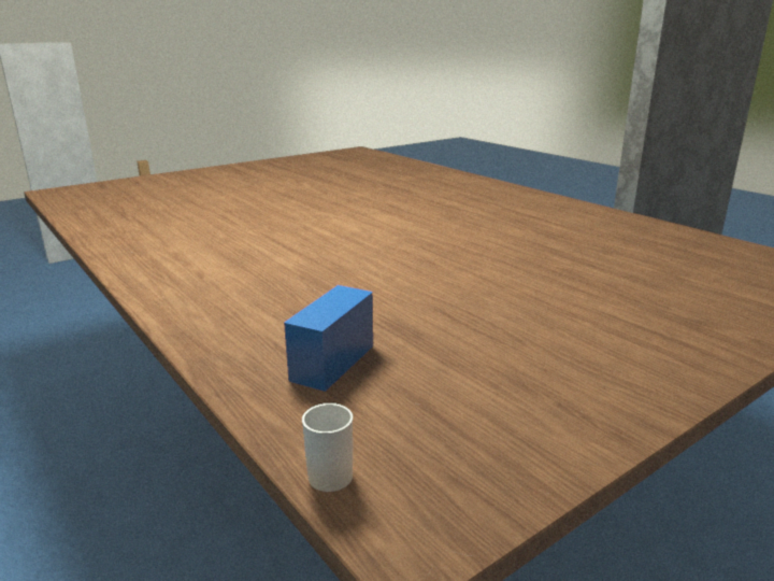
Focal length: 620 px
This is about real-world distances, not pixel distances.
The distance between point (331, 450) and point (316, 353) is 0.20 m.
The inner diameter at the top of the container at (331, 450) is 0.05 m.
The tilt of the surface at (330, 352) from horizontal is 90°.
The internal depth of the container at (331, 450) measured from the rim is 0.07 m.
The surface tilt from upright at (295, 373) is 0°.
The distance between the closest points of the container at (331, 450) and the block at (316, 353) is 0.14 m.
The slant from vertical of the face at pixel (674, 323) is 90°.
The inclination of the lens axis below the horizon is 23°.
